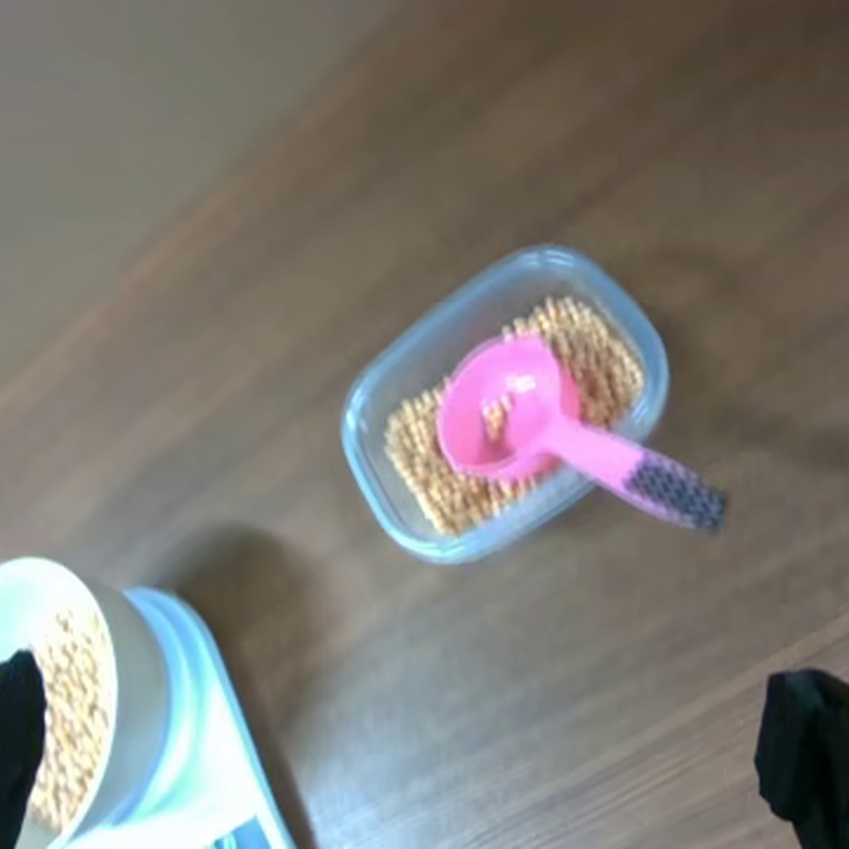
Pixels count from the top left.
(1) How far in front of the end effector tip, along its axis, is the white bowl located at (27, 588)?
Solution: approximately 12.2 inches
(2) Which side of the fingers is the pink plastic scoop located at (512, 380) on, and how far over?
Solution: right: 2.0 inches
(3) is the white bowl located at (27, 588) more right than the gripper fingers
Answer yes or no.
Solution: no
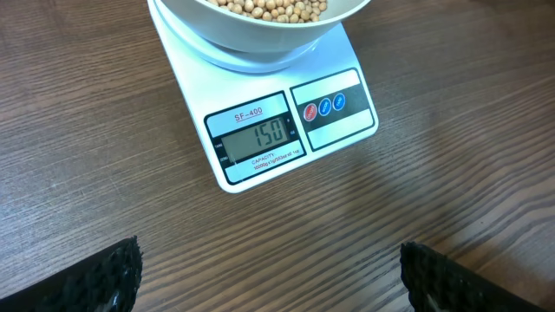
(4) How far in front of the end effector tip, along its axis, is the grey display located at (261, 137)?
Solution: approximately 5.2 inches
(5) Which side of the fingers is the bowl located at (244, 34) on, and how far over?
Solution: left: 0.7 inches
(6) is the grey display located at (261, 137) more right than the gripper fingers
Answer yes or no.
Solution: no
